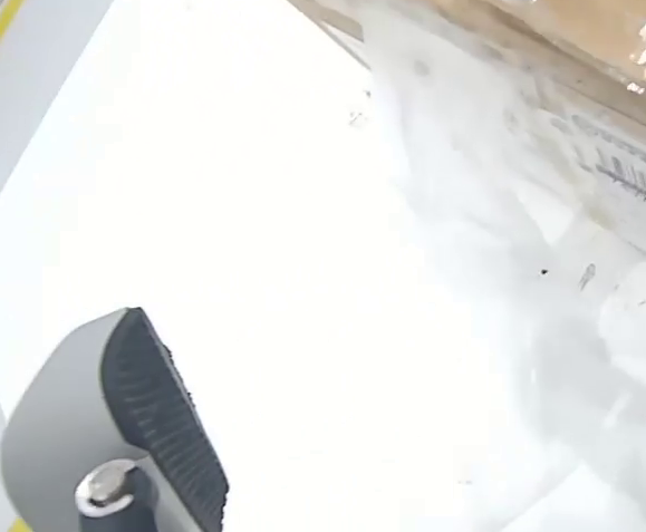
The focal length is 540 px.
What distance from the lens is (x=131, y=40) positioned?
47.2 cm

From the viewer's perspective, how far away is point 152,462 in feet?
0.297

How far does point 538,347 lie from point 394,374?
81 mm

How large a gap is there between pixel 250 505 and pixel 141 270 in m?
0.192

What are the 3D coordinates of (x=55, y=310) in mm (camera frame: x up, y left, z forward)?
(-38, 220, 484)

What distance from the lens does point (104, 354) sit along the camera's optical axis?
98 millimetres

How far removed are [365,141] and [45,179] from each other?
33.0 cm

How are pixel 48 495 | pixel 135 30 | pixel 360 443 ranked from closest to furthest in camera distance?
pixel 48 495 < pixel 360 443 < pixel 135 30

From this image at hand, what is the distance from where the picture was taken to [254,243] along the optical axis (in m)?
0.359

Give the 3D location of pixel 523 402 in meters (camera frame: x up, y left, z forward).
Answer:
(-0.065, -0.095, 0.239)

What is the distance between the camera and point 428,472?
26.3cm

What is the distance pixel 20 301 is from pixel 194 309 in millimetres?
222

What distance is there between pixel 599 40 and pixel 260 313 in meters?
0.286

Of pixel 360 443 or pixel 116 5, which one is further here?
pixel 116 5

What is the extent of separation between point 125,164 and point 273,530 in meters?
0.297

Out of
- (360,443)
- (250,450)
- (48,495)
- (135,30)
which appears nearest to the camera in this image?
(48,495)

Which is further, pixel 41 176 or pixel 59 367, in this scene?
pixel 41 176

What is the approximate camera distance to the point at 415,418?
10.71 inches

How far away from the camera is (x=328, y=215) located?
1.075 feet

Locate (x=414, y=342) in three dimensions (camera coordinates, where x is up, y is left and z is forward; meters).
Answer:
(-0.041, -0.048, 0.280)

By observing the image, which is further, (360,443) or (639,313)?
(360,443)

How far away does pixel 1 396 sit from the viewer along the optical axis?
1.713ft

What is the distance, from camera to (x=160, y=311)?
405 mm
